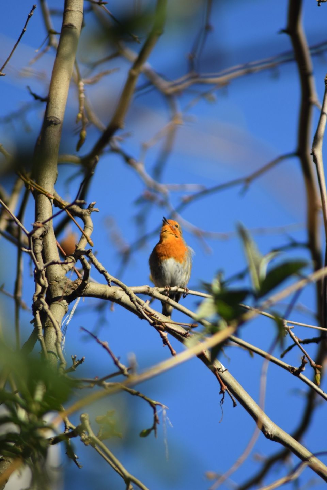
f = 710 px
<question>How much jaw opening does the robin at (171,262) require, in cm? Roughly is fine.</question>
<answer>That'd be about 6 cm.</answer>
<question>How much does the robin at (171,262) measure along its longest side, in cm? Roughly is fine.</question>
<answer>Roughly 13 cm at its longest.</answer>
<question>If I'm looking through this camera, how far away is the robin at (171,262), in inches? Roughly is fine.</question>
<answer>I'd estimate 37 in.</answer>
